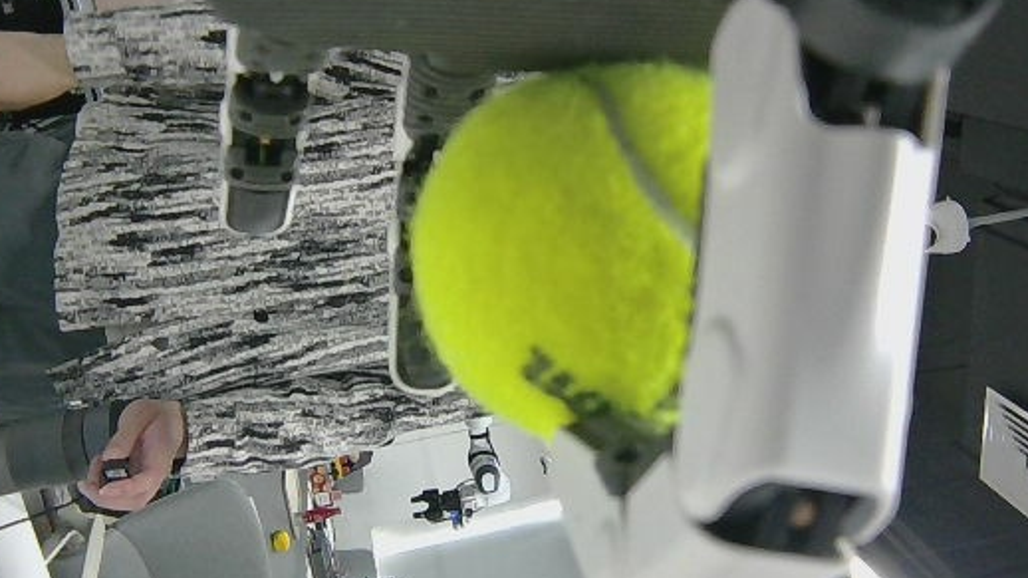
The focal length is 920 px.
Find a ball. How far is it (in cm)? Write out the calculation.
Location: (566, 247)
Opposite edges: (535, 433), (571, 71)
Size in the image = √((571 − 535)² + (433 − 71)²) = 364 px
True size ≈ 4.1 cm
Distance from the camera = focal length × true size / size in the image = 920 × 4.1 / 364 = 10.4 cm
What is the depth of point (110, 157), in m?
1.153
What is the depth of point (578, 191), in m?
0.099
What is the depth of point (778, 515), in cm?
7.2
